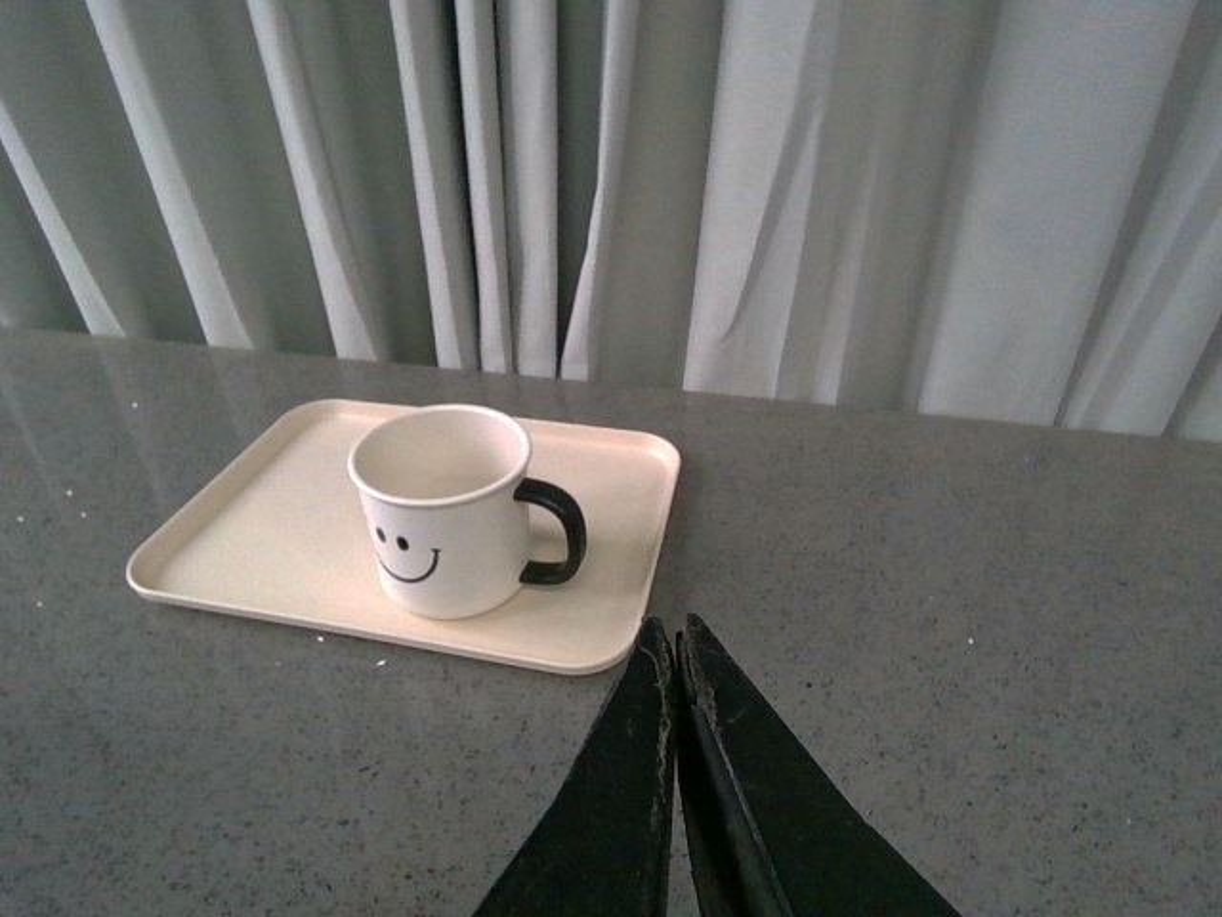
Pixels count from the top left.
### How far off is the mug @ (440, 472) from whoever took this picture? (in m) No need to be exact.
Approximately 0.44 m

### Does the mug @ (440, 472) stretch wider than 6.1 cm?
Yes

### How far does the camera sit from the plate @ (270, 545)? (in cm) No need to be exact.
Approximately 47 cm

